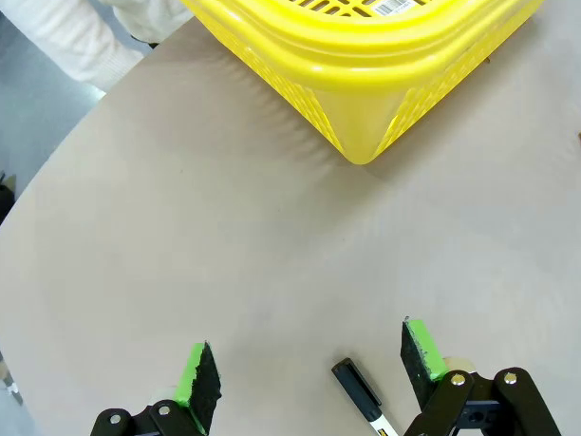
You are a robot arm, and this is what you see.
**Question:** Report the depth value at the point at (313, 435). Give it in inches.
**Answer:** Roughly 8.8 inches.

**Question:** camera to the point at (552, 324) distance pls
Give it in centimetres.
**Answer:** About 20.5 centimetres.

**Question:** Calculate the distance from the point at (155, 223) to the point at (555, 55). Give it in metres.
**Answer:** They're about 0.409 metres apart.

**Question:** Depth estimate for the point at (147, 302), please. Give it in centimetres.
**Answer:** The camera is 26.2 centimetres from the point at (147, 302).

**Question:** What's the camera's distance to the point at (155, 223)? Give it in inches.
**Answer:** The depth is 10.7 inches.

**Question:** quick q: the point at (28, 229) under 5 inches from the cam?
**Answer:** No.

